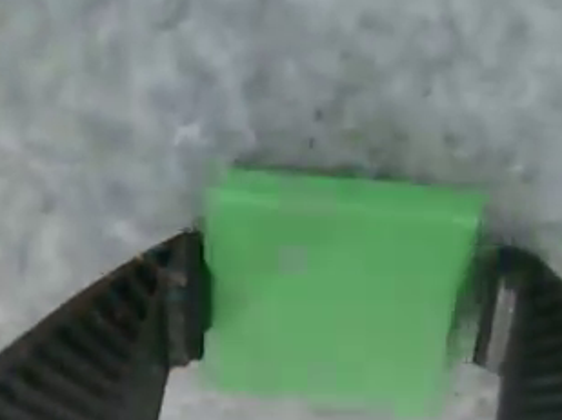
What does the green square measure across?
[A] 0.027 metres
[B] 0.040 metres

B

